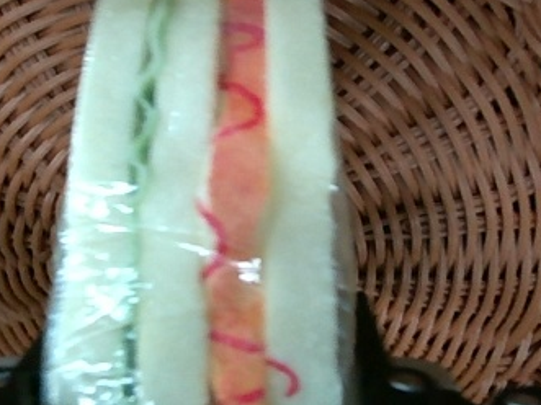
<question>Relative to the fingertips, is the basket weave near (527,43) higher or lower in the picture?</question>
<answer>higher</answer>
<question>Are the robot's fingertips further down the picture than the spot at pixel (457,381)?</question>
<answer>no</answer>
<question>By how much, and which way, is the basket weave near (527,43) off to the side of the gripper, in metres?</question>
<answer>0.076 right</answer>
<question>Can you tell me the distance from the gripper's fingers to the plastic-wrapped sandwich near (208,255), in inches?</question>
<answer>2.4</answer>
